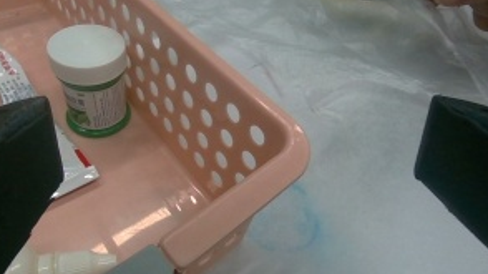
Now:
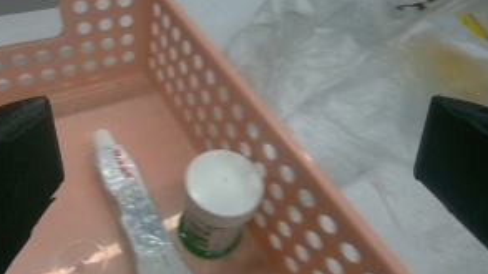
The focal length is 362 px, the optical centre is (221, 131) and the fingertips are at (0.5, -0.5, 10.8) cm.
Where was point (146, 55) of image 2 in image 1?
out of view
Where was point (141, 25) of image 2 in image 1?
out of view
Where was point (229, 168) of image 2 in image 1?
[92, 35]
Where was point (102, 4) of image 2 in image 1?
out of view
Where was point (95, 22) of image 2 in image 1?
out of view
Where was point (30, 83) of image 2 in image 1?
out of view
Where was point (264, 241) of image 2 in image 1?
[147, 115]
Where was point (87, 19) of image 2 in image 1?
out of view
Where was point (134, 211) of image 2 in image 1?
[14, 96]
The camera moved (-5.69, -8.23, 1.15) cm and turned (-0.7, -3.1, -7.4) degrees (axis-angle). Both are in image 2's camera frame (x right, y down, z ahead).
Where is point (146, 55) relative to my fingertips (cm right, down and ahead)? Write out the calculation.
In image 1: out of view, so can't triangulate
Depth by eye ≈ 28.4 cm
Right of the camera = (x - centre x) * depth / focal length = (146 - 221) * 28.4 / 362 = -5.9 cm
Down from the camera = (y - centre y) * depth / focal length = (55 - 131) * 28.4 / 362 = -6.0 cm
Offset = (right, down, depth) - fingertips = (-5.9, -6.0, 28.4) - (0.5, -0.5, 10.8) = (-6.4, -5.5, 17.6) cm
Between the fingers? no
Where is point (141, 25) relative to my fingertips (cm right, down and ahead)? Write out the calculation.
In image 1: out of view, so can't triangulate
Depth by eye ≈ 26.7 cm
Right of the camera = (x - centre x) * depth / focal length = (141 - 221) * 26.7 / 362 = -5.9 cm
Down from the camera = (y - centre y) * depth / focal length = (25 - 131) * 26.7 / 362 = -7.8 cm
Offset = (right, down, depth) - fingertips = (-5.9, -7.8, 26.7) - (0.5, -0.5, 10.8) = (-6.4, -7.3, 15.9) cm
Between the fingers? no
